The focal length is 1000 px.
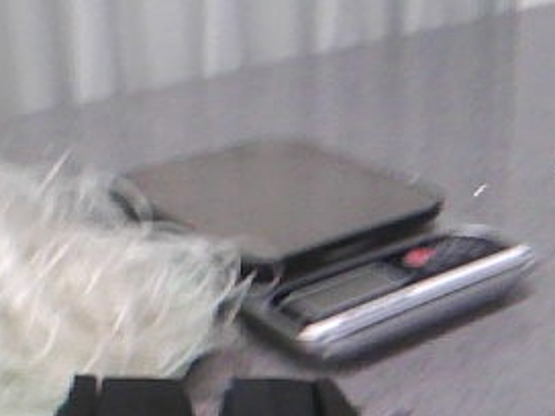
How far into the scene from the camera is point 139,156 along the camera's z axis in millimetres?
704

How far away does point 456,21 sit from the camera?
1.12 m

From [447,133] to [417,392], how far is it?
361mm

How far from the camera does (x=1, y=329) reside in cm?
36.5

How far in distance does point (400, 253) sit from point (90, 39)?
43.9cm

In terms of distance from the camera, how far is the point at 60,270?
14.94 inches

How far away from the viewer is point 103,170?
0.68 m

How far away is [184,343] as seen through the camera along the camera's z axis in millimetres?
401

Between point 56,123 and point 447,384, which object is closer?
point 447,384

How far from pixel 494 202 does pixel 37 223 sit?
1.045 ft

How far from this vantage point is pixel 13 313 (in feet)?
1.20

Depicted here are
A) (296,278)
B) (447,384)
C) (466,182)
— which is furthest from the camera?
(466,182)

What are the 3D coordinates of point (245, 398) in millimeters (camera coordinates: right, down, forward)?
(-4, 21, 110)

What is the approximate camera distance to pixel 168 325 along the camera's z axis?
39.5 cm

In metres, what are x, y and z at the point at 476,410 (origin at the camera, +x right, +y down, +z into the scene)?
(0.079, 0.081, 0.406)

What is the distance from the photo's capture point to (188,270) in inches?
16.29

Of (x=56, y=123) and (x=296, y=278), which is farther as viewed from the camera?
(x=56, y=123)

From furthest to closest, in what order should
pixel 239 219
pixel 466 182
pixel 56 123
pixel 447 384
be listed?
pixel 56 123 → pixel 466 182 → pixel 239 219 → pixel 447 384

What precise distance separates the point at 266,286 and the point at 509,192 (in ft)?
0.78

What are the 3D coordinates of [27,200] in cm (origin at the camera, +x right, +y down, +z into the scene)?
(-10.3, -0.3, 40.7)

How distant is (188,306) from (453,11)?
0.80 meters

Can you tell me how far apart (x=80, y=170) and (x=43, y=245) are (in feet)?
0.98

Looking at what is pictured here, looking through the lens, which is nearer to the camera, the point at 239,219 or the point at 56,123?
the point at 239,219
